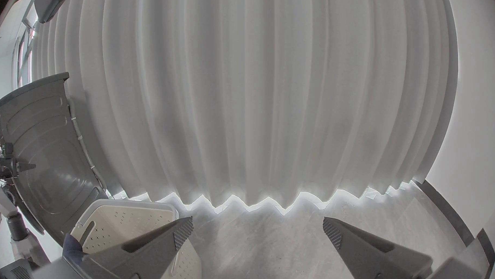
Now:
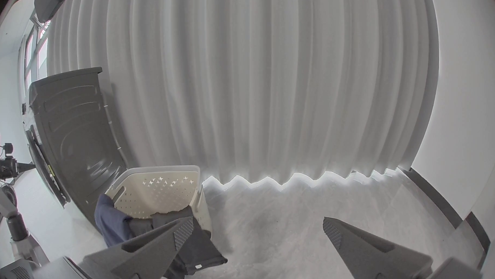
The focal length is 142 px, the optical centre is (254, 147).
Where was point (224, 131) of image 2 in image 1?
[214, 147]
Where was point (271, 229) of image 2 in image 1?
[273, 268]
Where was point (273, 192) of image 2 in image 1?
[276, 217]
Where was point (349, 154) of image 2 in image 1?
[366, 171]
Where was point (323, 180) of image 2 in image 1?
[334, 200]
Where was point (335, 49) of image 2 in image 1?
[359, 41]
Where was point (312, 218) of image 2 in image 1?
[323, 252]
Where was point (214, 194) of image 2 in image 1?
[204, 220]
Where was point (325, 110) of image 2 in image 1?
[343, 120]
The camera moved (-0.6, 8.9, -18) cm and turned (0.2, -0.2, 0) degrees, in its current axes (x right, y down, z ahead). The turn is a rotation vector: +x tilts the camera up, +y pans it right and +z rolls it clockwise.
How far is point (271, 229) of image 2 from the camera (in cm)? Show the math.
In image 1: (273, 268)
Lens distortion: too large to triangulate
Depth ~ 64.5 cm
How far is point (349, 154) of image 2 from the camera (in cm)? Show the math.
In image 1: (366, 171)
Lens distortion: too large to triangulate
Depth ~ 83.9 cm
